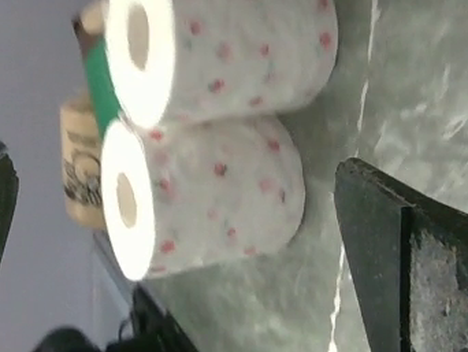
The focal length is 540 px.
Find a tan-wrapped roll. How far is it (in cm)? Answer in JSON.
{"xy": [81, 141], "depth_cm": 53.1}
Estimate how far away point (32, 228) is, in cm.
80.8
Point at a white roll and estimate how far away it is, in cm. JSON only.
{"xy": [205, 193], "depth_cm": 33.8}
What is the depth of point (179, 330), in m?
0.586
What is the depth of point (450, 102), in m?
0.267
